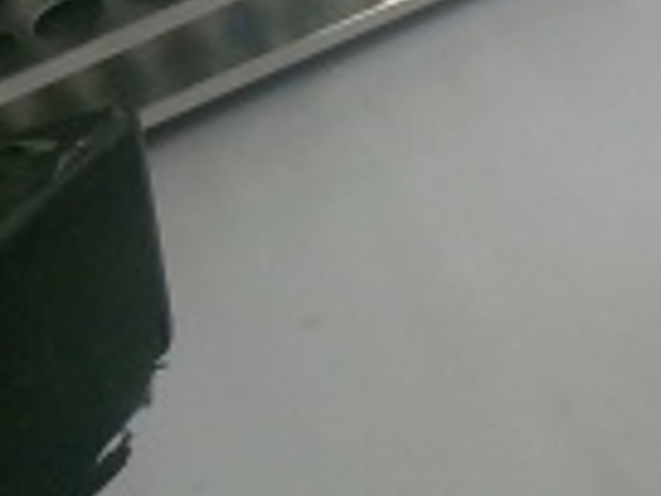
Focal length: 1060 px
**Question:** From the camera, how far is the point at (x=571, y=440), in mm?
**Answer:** 217 mm or so.

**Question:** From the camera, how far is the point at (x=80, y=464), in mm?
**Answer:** 83 mm or so.

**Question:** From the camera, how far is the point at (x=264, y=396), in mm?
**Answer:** 248 mm or so.

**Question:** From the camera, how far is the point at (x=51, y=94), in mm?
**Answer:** 311 mm or so.

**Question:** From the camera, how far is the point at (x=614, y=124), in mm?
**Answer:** 268 mm or so.

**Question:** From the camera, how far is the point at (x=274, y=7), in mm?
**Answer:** 308 mm or so.

